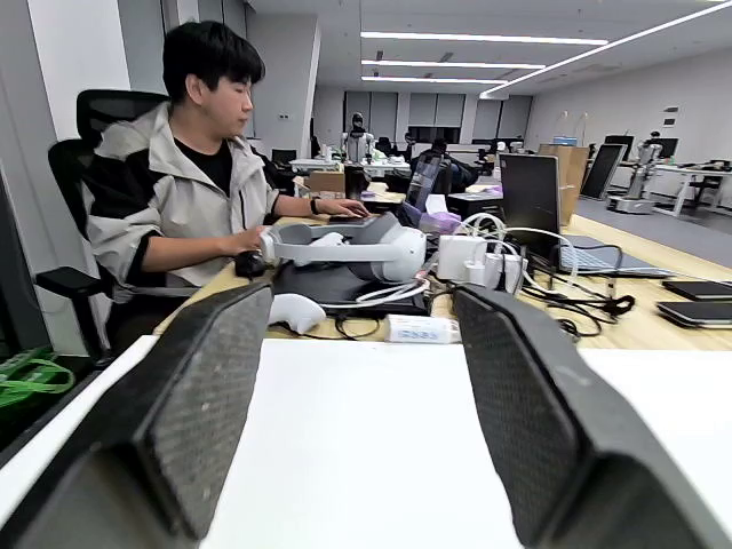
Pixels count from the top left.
Prompt: Check whether the distance from the camera to the point at (275, 492) exceeds 0.17 m.
Response: Yes

Prompt: Depth to the point at (392, 239), please.
Response: 0.562 m

Prompt: Which of the point at (334, 230) and the point at (645, 364) is at the front, depth-wise?
Response: The point at (645, 364)

Prompt: How far off is the point at (201, 159) from the point at (334, 230)?
Response: 0.429 m

Prompt: Do you think the point at (201, 159) or the point at (315, 278) is closer to the camera?
Response: The point at (315, 278)

